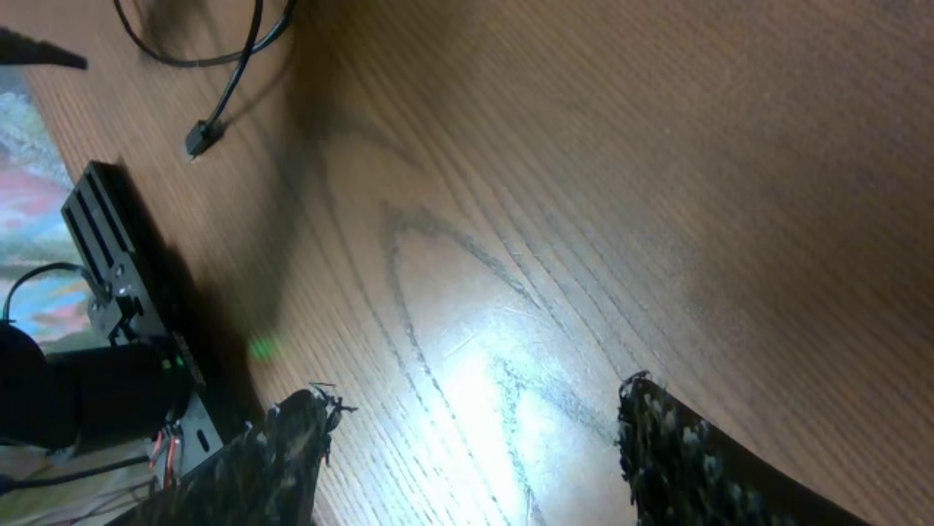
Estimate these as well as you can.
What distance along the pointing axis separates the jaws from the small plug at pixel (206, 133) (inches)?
11 in.

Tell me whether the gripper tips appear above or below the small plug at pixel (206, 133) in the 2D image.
Below.

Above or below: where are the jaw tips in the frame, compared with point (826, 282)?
Below.

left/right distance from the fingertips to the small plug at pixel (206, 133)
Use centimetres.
Left by 19 cm.

